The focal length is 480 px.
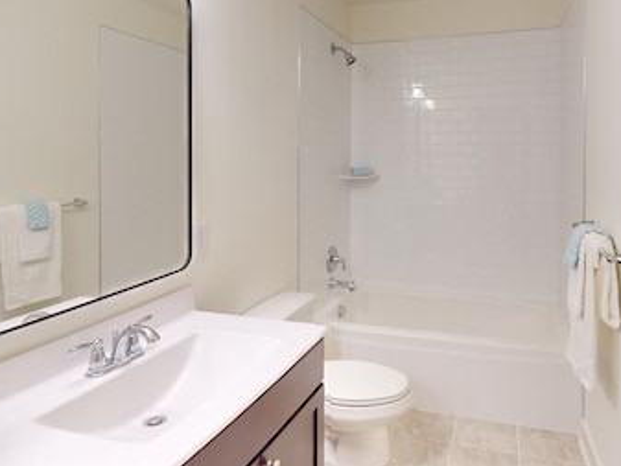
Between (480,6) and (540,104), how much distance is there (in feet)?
2.55

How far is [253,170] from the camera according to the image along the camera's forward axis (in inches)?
89.6

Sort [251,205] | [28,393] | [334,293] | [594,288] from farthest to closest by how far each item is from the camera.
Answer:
1. [334,293]
2. [251,205]
3. [594,288]
4. [28,393]

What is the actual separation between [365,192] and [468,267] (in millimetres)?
944

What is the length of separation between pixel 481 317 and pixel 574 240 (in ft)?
4.93

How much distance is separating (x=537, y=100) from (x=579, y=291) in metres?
1.82

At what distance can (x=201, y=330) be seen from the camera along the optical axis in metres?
1.62

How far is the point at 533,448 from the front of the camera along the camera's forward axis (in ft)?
7.05

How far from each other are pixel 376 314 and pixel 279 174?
1407mm

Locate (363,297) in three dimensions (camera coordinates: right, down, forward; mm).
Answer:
(411, 472, 3455)

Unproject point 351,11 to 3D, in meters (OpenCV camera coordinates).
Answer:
(0.32, -1.59, 3.47)

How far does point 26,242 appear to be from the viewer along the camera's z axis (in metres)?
1.29

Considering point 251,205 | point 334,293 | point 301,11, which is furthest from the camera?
point 334,293

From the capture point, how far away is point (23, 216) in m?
1.28

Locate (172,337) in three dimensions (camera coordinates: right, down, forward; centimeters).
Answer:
(-42, 33, 159)

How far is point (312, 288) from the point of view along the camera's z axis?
2952 mm

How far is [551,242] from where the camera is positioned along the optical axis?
298 centimetres

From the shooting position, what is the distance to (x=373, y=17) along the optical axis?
343cm

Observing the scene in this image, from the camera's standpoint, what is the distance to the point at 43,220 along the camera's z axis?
1.34 m

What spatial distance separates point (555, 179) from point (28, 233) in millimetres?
2857

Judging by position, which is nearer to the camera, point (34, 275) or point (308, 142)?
point (34, 275)

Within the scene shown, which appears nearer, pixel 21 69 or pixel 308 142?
pixel 21 69

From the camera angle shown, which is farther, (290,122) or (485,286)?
(485,286)
